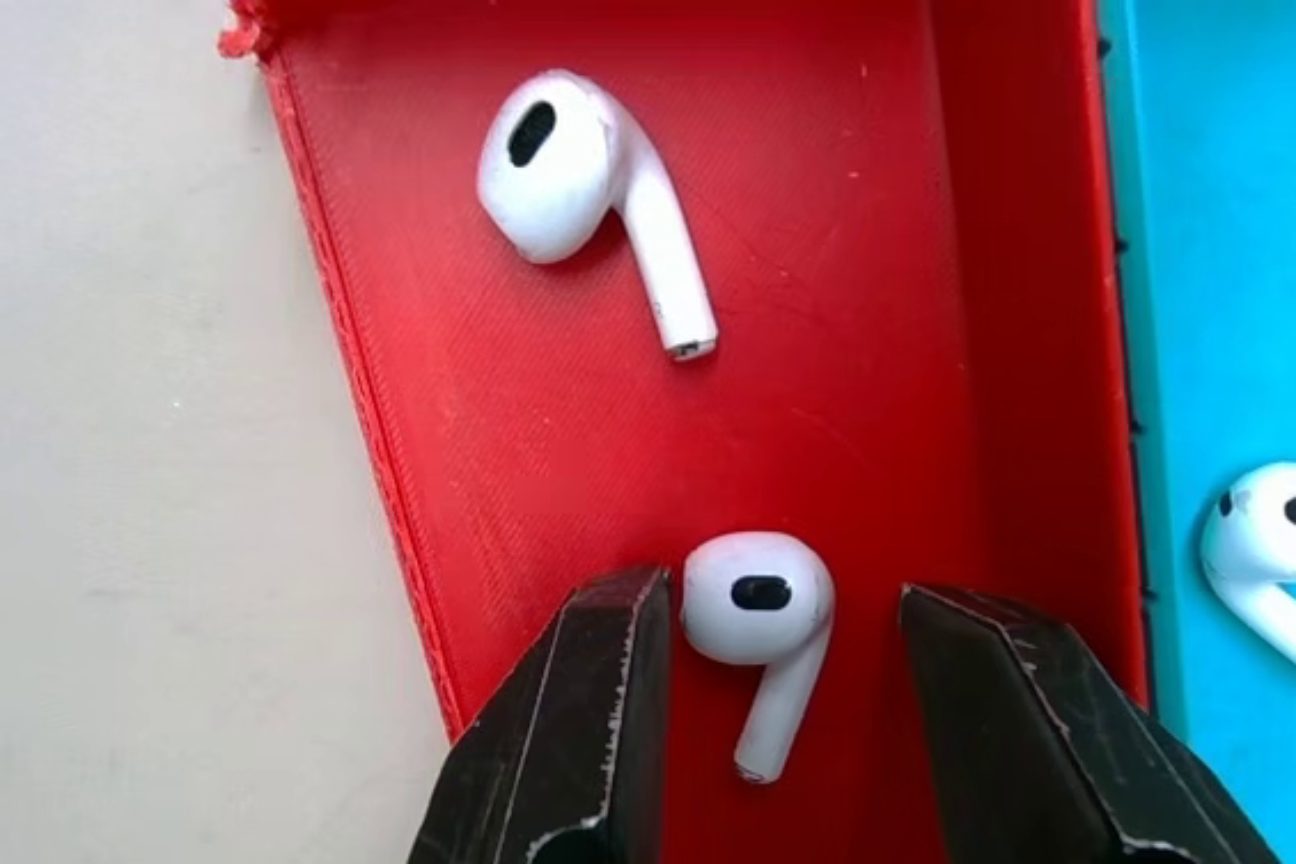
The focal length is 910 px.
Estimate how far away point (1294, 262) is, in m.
0.110
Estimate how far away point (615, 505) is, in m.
0.105
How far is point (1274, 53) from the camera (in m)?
0.105
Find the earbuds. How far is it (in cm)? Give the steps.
Pixel: (762, 615)
Edge pixels: (705, 657), (824, 657)
Size in pixels = 824 − 705 = 119 px
Actual size ≈ 1.4 cm
Distance = focal length × actual size ÷ size in pixels = 910 × 1.4 ÷ 119 = 10.7 cm
